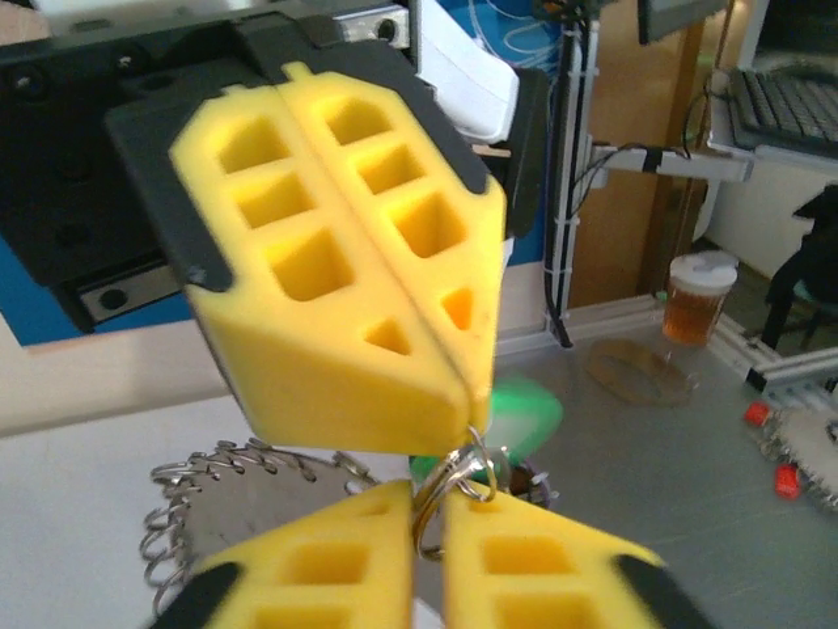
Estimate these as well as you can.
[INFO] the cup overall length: 145 mm
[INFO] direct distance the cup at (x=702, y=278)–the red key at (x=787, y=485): 298 mm
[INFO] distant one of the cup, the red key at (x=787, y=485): The cup
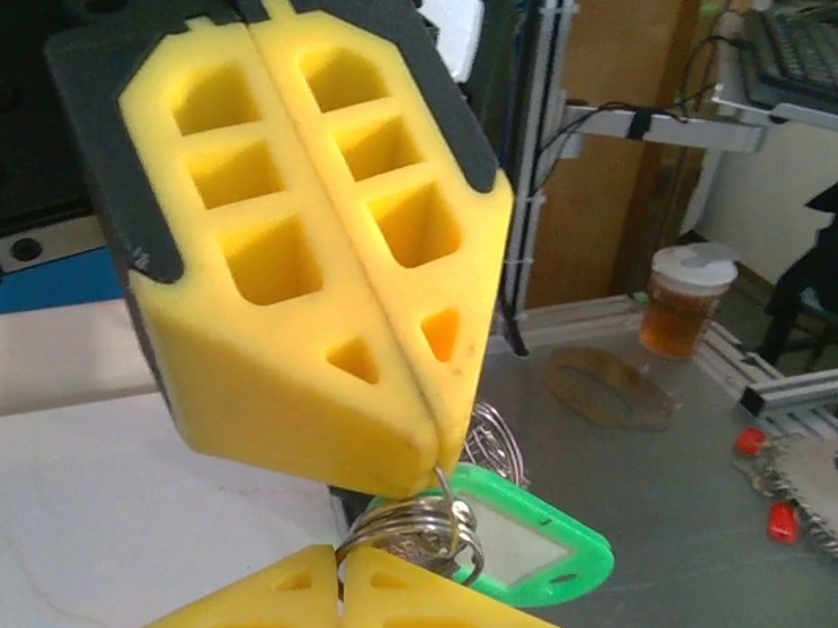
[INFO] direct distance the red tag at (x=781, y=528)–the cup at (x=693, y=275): 300 mm
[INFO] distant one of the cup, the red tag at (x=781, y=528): The cup
